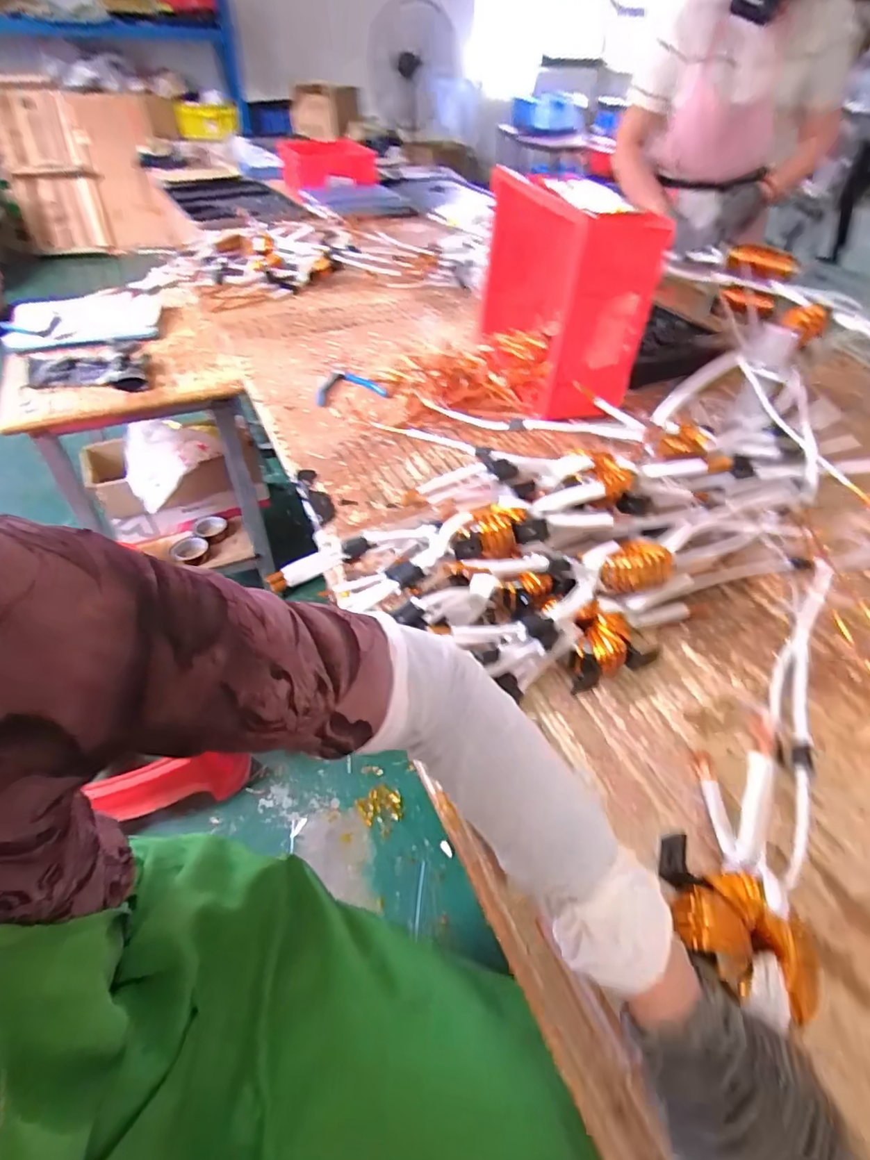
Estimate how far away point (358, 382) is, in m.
0.989
